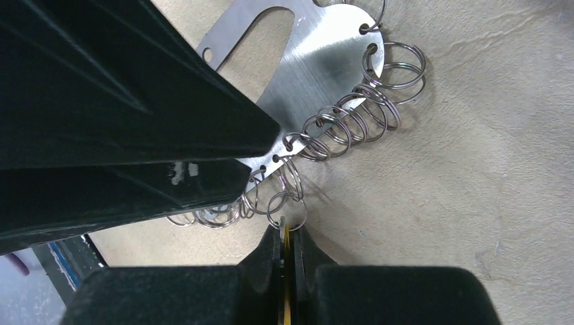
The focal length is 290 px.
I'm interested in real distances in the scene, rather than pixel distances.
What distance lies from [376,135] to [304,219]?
57 mm

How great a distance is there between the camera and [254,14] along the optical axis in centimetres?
14.1

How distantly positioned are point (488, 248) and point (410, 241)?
0.029 metres

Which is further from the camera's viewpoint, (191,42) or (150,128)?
(191,42)

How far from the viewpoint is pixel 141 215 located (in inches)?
3.48

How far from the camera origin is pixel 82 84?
0.199 feet

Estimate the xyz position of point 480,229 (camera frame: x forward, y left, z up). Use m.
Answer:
(0.112, -0.072, -0.024)

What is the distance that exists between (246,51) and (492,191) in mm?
125

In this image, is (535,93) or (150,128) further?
(535,93)

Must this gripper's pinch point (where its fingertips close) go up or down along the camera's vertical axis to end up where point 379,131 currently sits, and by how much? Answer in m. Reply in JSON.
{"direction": "up", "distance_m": 0.041}

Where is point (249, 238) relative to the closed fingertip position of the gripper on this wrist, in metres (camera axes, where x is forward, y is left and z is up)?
(0.026, 0.024, -0.017)

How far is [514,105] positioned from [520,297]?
72 millimetres

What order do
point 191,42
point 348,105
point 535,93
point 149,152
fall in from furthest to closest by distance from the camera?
point 191,42 > point 348,105 > point 535,93 > point 149,152

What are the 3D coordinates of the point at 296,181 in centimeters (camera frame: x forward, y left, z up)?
(15.0, -0.2, -0.8)

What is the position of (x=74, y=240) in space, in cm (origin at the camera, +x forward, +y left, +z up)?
(29.4, 22.1, -7.5)

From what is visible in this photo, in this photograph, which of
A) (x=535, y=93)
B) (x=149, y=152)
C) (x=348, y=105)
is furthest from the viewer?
(x=348, y=105)

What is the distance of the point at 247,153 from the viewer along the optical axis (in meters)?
0.081

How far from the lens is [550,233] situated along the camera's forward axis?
10.2cm

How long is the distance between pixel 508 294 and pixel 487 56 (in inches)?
3.52

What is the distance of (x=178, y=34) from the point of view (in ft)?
0.256

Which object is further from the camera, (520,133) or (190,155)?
(520,133)

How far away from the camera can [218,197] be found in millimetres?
103

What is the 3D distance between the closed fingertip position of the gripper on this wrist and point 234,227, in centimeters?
4.6

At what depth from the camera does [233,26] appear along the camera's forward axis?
0.148m

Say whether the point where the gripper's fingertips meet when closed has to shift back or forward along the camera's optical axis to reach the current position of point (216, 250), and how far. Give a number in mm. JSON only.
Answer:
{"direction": "forward", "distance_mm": 43}

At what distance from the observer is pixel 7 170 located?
75 millimetres

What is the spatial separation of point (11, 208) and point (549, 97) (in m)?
0.159
